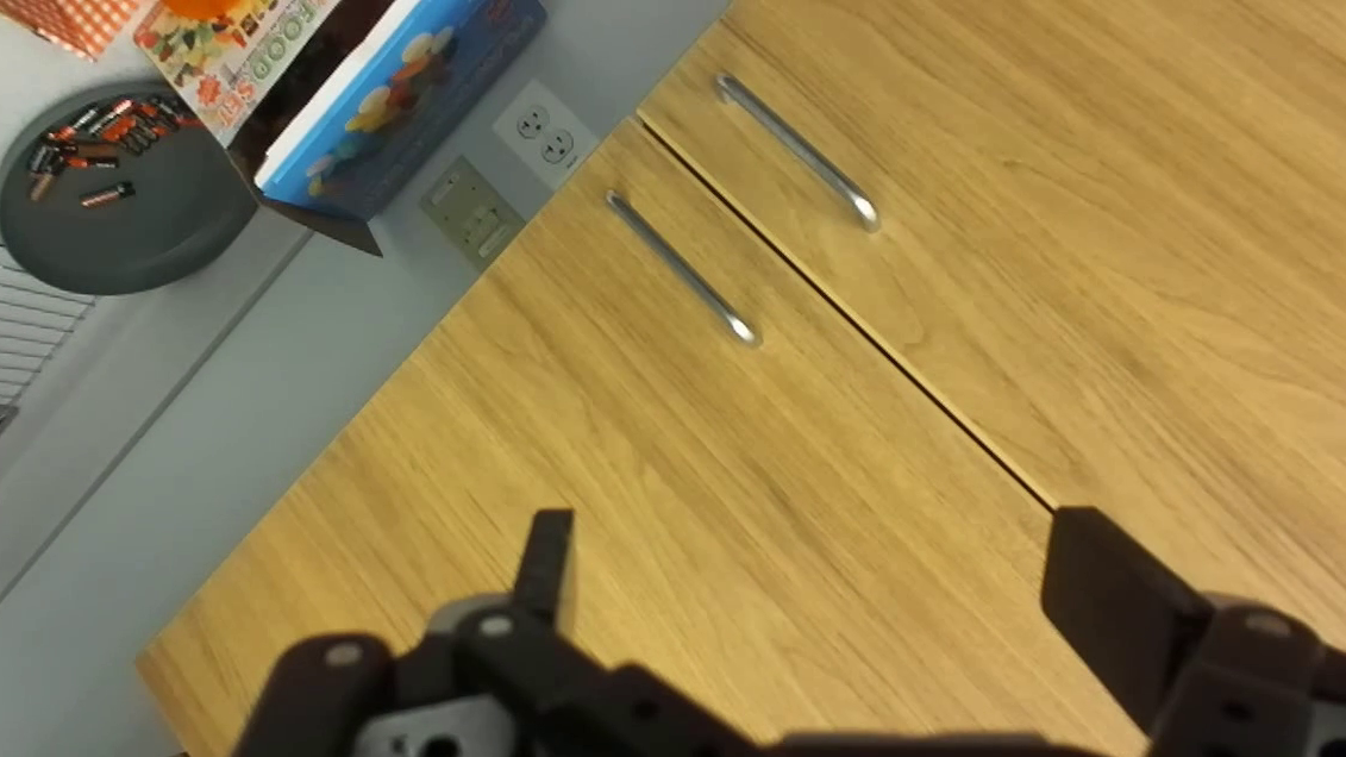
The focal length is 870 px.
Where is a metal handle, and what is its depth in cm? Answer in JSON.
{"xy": [733, 93], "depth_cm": 42.5}
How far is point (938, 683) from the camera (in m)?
0.395
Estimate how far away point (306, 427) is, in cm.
100.7
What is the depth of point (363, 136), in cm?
79.9
